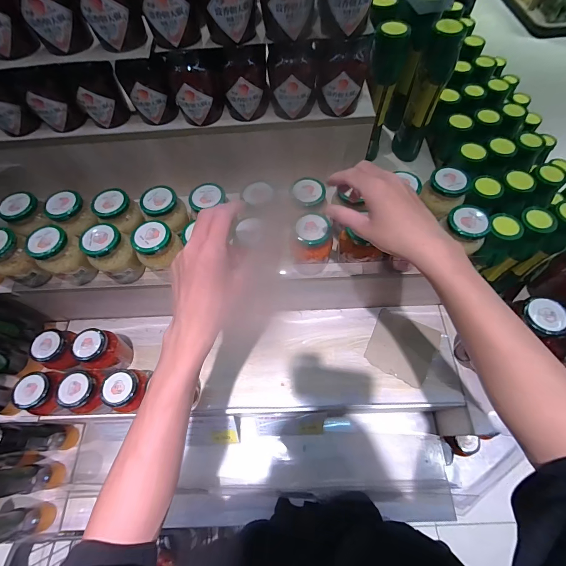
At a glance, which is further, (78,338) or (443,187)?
(78,338)

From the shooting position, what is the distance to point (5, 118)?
1.523 ft

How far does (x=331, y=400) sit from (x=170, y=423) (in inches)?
14.39

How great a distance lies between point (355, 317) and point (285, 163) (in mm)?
343

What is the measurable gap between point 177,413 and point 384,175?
1.094ft

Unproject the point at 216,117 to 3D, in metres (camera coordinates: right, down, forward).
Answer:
(-0.108, -0.270, 0.494)

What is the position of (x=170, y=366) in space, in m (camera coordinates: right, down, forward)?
(-0.113, 0.083, 0.304)

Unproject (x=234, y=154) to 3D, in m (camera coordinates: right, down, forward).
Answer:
(-0.088, -0.234, 0.554)

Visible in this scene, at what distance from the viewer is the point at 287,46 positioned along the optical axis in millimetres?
403

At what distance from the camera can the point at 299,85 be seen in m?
0.439

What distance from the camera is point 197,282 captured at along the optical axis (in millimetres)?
307

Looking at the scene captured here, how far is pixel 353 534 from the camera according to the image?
408 millimetres

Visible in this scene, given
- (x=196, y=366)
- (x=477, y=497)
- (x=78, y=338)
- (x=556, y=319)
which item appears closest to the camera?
(x=196, y=366)

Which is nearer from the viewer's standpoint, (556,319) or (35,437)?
(556,319)

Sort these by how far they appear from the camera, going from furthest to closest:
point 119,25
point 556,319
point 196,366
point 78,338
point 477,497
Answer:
point 477,497 > point 78,338 > point 556,319 > point 119,25 > point 196,366

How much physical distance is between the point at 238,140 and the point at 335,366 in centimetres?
46.5

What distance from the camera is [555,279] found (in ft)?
1.623

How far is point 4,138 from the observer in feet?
1.606

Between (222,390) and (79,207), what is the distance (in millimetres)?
411

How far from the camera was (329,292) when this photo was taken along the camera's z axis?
66.0 cm

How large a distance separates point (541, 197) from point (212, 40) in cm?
57.6

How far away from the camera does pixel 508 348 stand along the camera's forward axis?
0.912ft

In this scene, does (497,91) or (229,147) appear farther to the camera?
(497,91)
